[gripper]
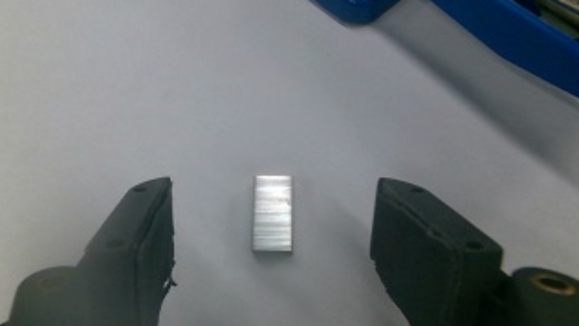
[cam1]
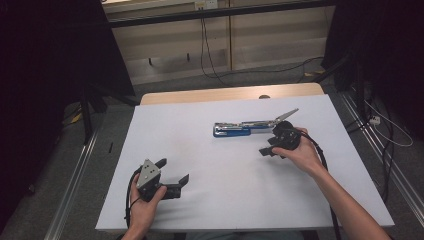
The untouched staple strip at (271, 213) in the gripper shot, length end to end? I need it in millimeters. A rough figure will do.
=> 24 millimeters or so.
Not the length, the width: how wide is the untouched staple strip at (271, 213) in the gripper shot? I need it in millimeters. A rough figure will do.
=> The untouched staple strip at (271, 213) in the gripper shot: about 12 millimeters.
